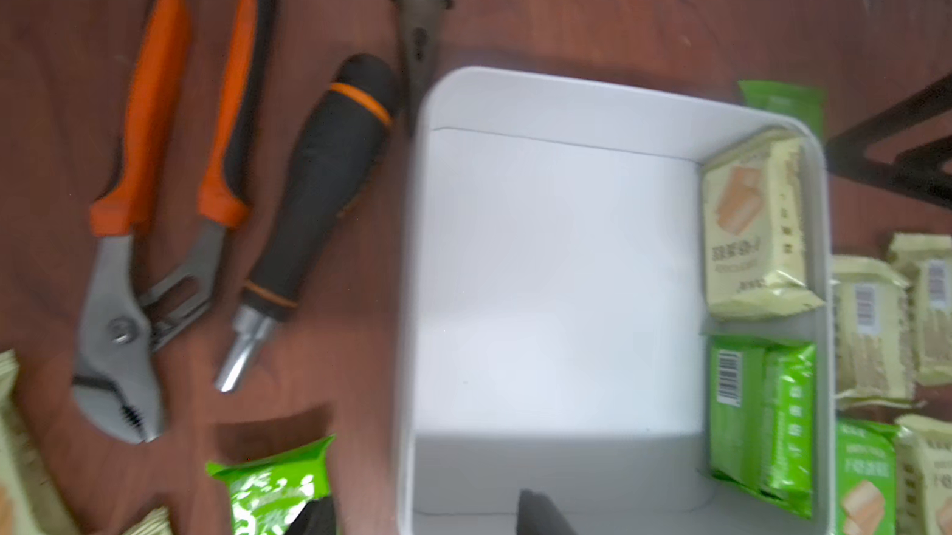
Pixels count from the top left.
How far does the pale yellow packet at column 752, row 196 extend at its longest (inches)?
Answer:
approximately 3.3 in
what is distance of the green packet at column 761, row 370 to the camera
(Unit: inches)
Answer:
approximately 7.7 in
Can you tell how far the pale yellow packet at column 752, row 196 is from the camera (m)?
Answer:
approximately 0.204 m
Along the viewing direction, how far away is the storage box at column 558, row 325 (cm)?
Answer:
approximately 21.9 cm
